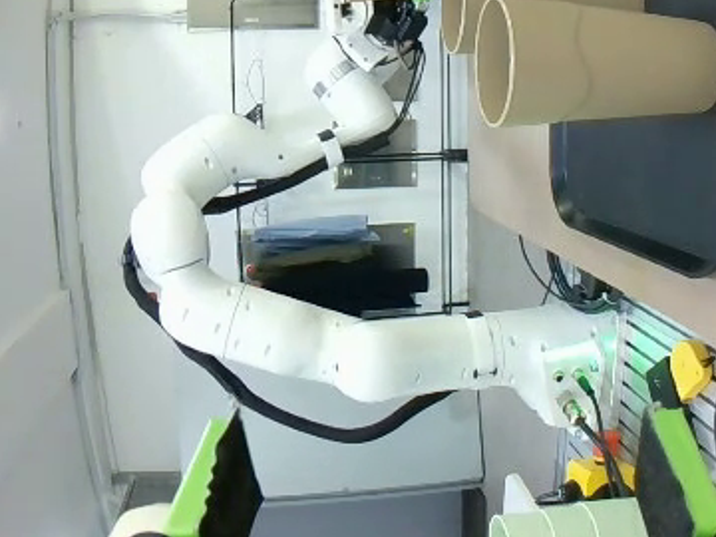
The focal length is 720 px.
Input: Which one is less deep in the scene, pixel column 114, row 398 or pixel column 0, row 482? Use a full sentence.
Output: Of pixel column 114, row 398 and pixel column 0, row 482, the one in front from the camera's view is pixel column 0, row 482.
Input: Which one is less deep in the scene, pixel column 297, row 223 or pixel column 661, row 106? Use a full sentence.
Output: Of pixel column 297, row 223 and pixel column 661, row 106, the one in front from the camera's view is pixel column 661, row 106.
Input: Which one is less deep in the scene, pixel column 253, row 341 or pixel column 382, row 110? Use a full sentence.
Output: Of pixel column 253, row 341 and pixel column 382, row 110, the one in front from the camera's view is pixel column 253, row 341.
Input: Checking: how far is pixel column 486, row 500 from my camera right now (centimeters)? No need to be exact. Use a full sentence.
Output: The camera is separated from pixel column 486, row 500 by 457 cm.
